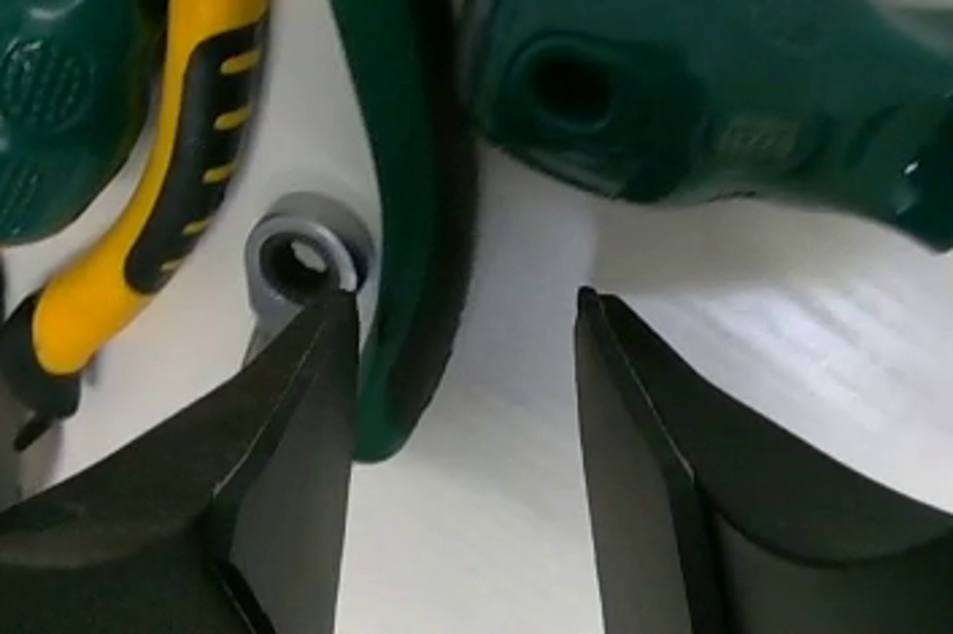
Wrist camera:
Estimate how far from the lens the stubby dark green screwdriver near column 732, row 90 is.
10.4 centimeters
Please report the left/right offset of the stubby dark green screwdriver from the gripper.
right by 2.7 centimeters
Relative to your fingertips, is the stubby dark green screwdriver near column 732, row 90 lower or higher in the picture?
higher
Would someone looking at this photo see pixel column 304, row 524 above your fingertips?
no
